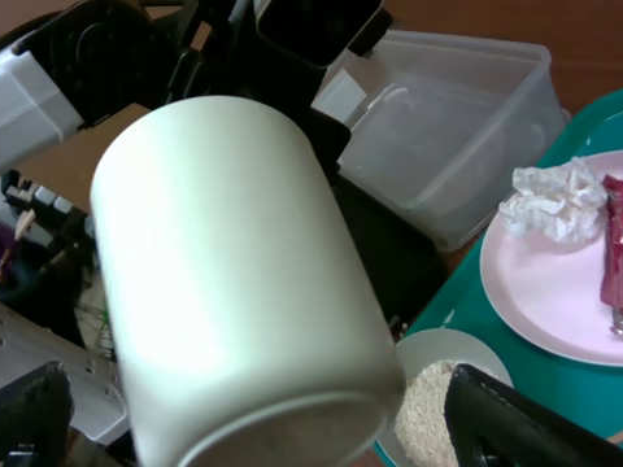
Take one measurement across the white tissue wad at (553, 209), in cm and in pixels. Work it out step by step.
True size ≈ 6.2 cm
Edge pixels: (553, 167), (553, 240)
Size in pixels = 240 - 167 = 73 px
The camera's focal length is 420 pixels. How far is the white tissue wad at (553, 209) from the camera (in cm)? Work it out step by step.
Distance = focal length * true size / size in pixels = 420 * 6.2 / 73 = 35.7 cm
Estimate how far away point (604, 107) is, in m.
0.391
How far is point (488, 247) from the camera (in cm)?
39.3
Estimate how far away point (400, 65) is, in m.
0.591
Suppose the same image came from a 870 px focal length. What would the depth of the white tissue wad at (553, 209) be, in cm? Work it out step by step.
Distance = focal length * true size / size in pixels = 870 * 6.2 / 73 = 73.9 cm
